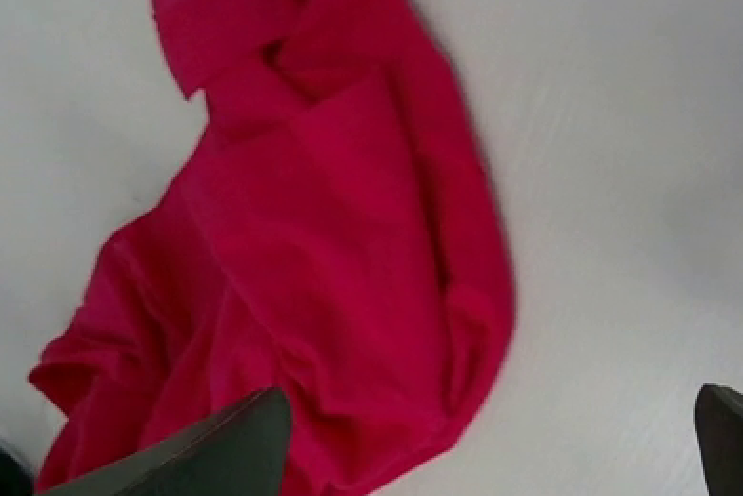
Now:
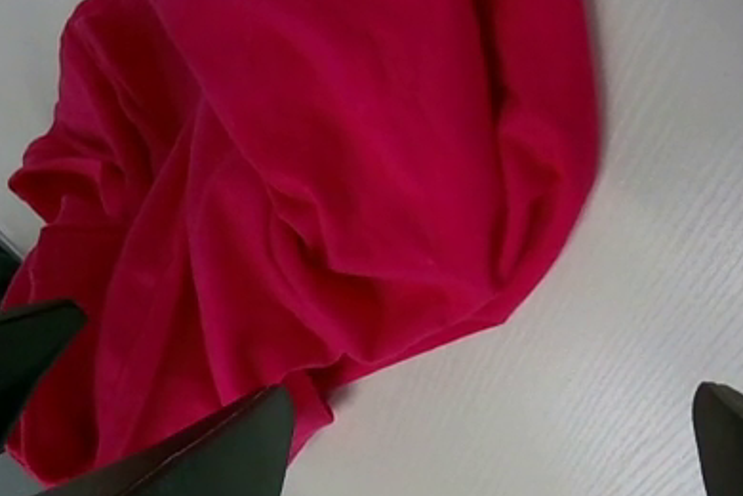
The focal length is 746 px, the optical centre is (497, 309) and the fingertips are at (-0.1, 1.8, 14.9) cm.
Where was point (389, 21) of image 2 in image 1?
[370, 231]
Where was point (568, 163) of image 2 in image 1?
[494, 320]
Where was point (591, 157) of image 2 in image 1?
[509, 320]
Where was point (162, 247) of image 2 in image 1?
[188, 406]
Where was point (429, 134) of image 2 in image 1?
[398, 304]
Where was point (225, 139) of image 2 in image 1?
[246, 316]
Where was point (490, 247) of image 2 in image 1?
[442, 385]
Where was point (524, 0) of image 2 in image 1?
[459, 217]
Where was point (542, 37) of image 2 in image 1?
[471, 239]
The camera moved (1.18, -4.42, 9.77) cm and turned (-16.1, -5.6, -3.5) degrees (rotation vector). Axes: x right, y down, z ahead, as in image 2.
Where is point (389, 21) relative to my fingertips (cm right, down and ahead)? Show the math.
In image 1: (370, 231)
Lens distortion: small
Without the rotation = (370, 231) rotated by (16.1, 5.6, 3.5) degrees = (450, 3)
Disparity in x = 450 - 389 = 61 px
Pixels from centre = 450 - 497 = -47 px
Depth = (focal length × move right - pixels from centre × move ahead) / disparity = (746 × 1.18 - (-47) × 9.77) / 61 = (880.28 - (-459.19)) / 61 = 1339.47 / 61 = 22.0 cm
Right of the camera = (x - centre x) × depth / focal length = (389 - 497) × 22.0 / 746 = -3.2 cm
Down from the camera = (y - centre y) × depth / focal length = (21 - 309) × 22.0 / 746 = -8.5 cm
From the fingertips = (right, down, depth) - fingertips = (-3.2, -8.5, 22.0) - (-0.1, 1.8, 14.9) = (-3.1, -10.3, 7.1) cm
Between the fingers? no
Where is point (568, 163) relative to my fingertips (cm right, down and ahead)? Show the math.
In image 1: (494, 320)
Lens distortion: small
Without the rotation = (494, 320) rotated by (16.1, 5.6, 3.5) degrees = (575, 107)
Disparity in y = 107 - 163 = -56 px
Pixels from centre = 107 - 309 = -202 px
Depth = (focal length × move down - pixels from centre × move ahead) / disparity = (746 × (-4.42) - (-202) × 9.77) / (-56) = (-3297.32 - (-1973.54)) / (-56) = -1323.78 / (-56) = 23.6 cm
Right of the camera = (x - centre x) × depth / focal length = (568 - 497) × 23.6 / 746 = 2.2 cm
Down from the camera = (y - centre y) × depth / focal length = (163 - 309) × 23.6 / 746 = -4.6 cm
From the fingertips = (right, down, depth) - fingertips = (2.2, -4.6, 23.6) - (-0.1, 1.8, 14.9) = (2.3, -6.4, 8.7) cm
Between the fingers? no
